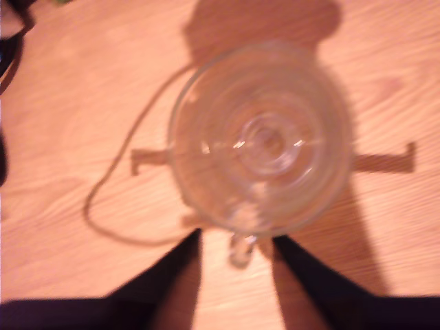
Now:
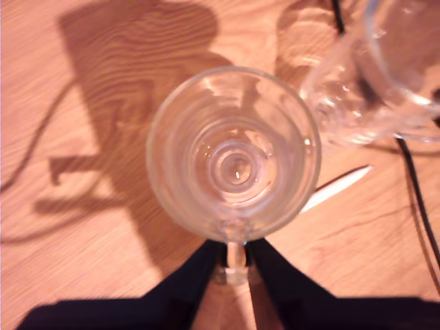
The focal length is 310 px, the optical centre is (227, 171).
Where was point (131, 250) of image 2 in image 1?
[407, 219]
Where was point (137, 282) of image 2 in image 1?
[400, 256]
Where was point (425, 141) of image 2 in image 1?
out of view
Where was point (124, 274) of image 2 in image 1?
[389, 242]
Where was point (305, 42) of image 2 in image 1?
out of view
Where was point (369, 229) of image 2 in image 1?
out of view
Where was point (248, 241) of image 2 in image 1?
on the gripper
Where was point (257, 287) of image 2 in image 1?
on the gripper
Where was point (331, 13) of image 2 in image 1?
out of view
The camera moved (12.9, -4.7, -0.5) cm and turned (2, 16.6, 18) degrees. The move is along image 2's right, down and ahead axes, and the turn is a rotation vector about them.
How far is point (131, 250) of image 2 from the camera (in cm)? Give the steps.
Match in image 1: (407, 219)
Lens distortion: small
Without the rotation = (407, 219) rotated by (-2, -16.6, -18) degrees = (310, 185)
Parallax in x = 310 − 131 = 179 px
Pixels from centre = 310 − 227 = 83 px
Depth = (focal length × move right − pixels from centre × move ahead) / parallax = (310 × 12.9 − 83 × (-0.5)) / 179 = (3999 − (-41.5)) / 179 = 4040.5 / 179 = 22.6 cm
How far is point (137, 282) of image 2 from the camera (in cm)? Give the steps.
Match in image 1: (400, 256)
Lens distortion: small
Without the rotation = (400, 256) rotated by (-2, -16.6, -18) degrees = (315, 219)
Parallax in x = 315 − 137 = 178 px
Pixels from centre = 315 − 227 = 88 px
Depth = (focal length × move right − pixels from centre × move ahead) / parallax = (310 × 12.9 − 88 × (-0.5)) / 178 = (3999 − (-44)) / 178 = 4043 / 178 = 22.7 cm
